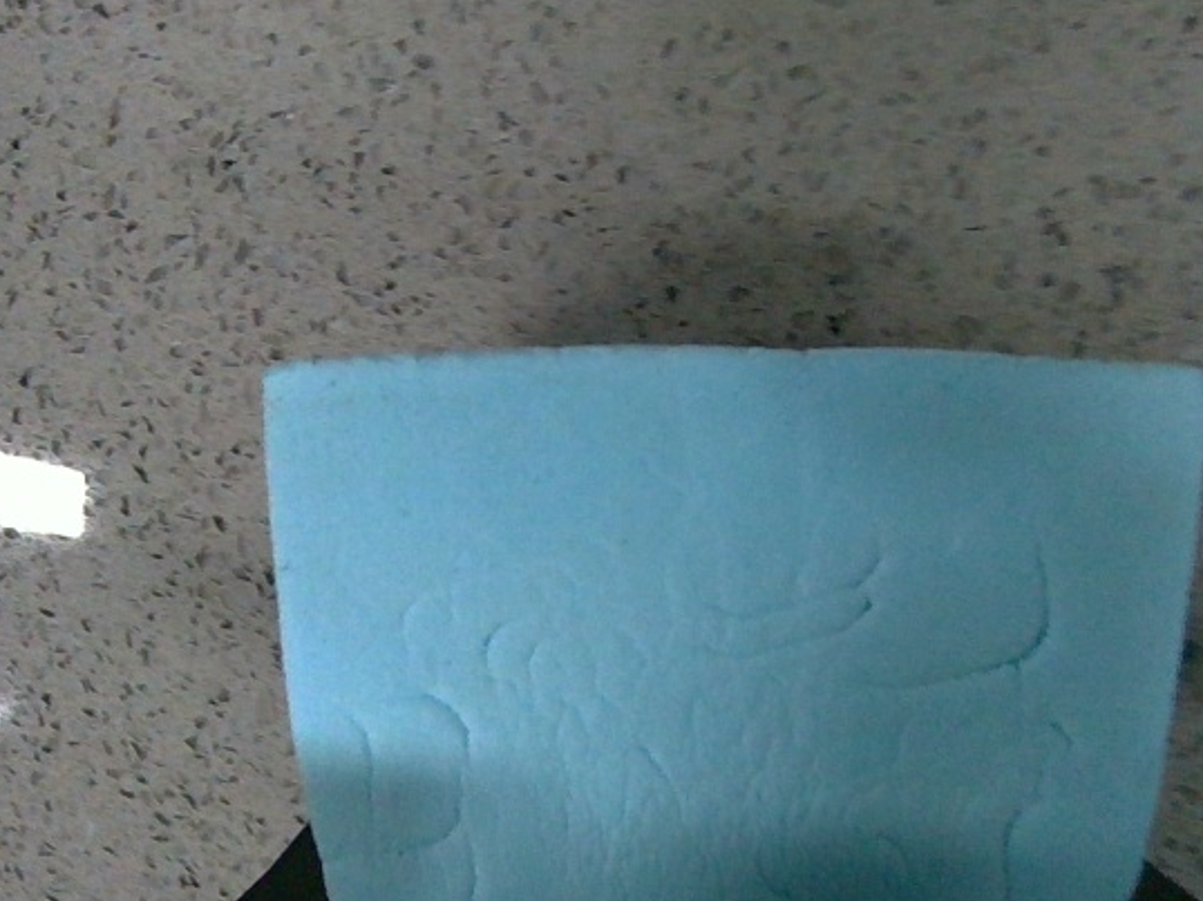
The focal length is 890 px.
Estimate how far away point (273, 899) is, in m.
0.065
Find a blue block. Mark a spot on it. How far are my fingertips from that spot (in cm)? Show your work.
Where the fingertips would meet: at (648, 671), depth: about 10.0 cm
Blue block: at (756, 662), depth: about 5.6 cm
Forward = object depth - fingertip depth = 5.6 - 10.0 = -4.4 cm
Right of the fingertips: about 0.3 cm
Down from the fingertips: about -1.0 cm
Distance = sqrt(forward^2 + right^2 + down^2) = sqrt((-4.4)^2 + 0.3^2 + (-1.0)^2) = 4.5 cm
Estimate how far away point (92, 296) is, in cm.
14.0
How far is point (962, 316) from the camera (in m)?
0.119
